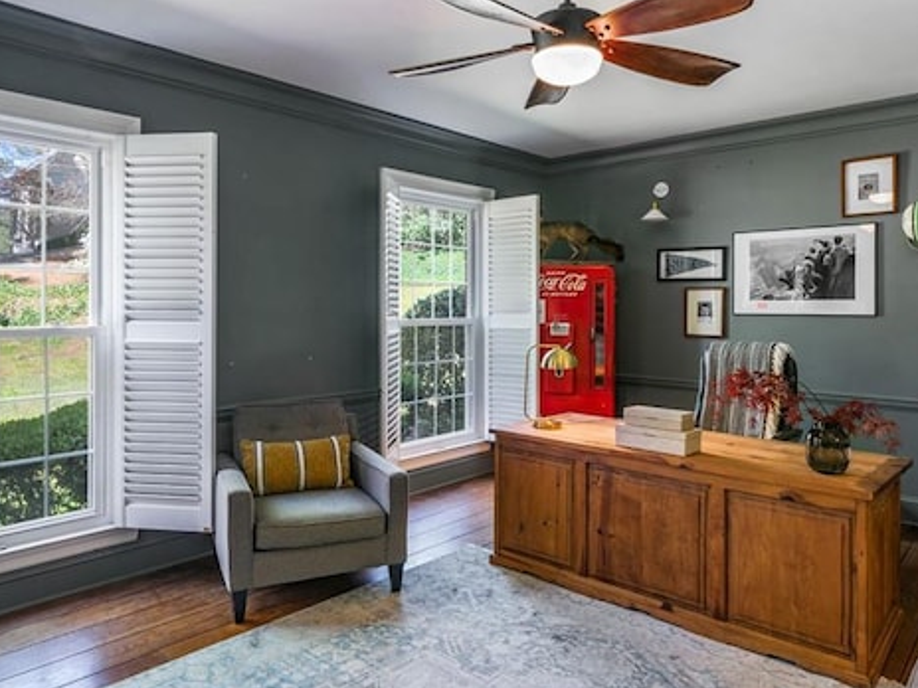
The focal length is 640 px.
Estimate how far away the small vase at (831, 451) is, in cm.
242.8
